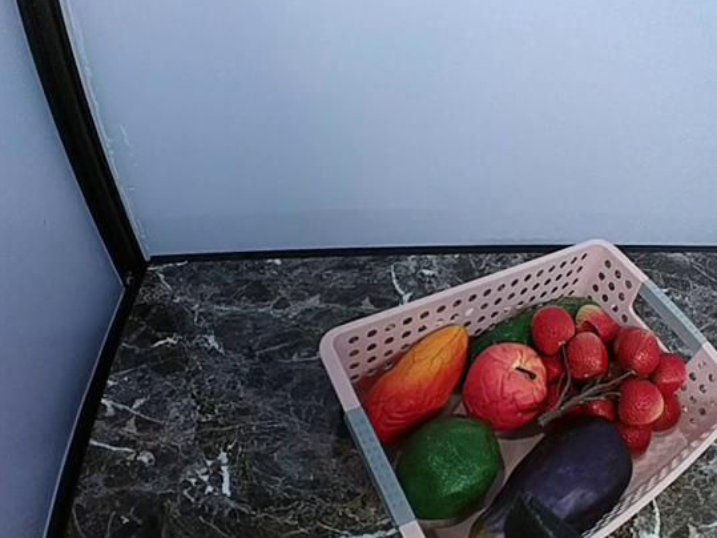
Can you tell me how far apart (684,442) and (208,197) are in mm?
540

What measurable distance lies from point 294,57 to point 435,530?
0.412 m

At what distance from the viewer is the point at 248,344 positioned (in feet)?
1.368

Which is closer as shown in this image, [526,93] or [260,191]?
[526,93]

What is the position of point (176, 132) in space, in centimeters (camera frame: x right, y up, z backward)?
(-18.6, 14.2, -43.0)

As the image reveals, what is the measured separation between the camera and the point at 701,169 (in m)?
0.468

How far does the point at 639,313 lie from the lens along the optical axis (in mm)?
439

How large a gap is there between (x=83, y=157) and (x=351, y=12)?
0.309 metres

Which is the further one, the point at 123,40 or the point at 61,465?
the point at 123,40

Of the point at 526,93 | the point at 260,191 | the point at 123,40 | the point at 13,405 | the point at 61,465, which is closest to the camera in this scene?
the point at 13,405

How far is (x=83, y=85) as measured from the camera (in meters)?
0.383

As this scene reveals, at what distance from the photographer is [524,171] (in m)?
0.475

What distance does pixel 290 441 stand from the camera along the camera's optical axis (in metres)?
0.345

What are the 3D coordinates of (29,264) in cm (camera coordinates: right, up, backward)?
(-29.6, 0.7, -33.8)

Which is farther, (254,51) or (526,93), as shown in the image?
(526,93)

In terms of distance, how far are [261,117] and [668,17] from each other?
0.439 meters

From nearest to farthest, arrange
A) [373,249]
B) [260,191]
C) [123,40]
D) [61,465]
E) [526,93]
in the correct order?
[61,465]
[123,40]
[526,93]
[260,191]
[373,249]

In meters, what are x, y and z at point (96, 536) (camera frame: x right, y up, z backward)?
(-0.203, -0.208, -0.272)

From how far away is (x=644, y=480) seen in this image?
298mm

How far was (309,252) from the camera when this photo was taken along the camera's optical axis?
1.700 ft

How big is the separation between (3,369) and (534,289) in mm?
463

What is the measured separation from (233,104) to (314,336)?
238mm

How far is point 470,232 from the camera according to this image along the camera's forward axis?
0.527 metres
